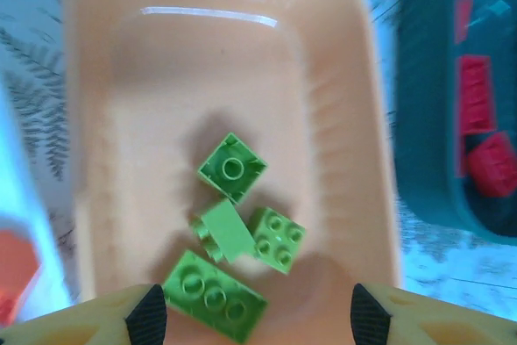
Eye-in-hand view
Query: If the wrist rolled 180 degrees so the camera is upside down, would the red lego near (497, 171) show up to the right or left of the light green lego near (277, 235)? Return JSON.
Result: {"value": "left"}
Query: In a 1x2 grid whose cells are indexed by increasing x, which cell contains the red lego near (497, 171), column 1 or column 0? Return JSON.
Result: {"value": "column 1"}
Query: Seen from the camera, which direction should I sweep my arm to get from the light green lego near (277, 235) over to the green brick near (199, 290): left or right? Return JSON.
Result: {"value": "left"}
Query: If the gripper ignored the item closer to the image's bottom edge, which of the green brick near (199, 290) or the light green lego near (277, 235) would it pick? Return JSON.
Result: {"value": "the light green lego"}
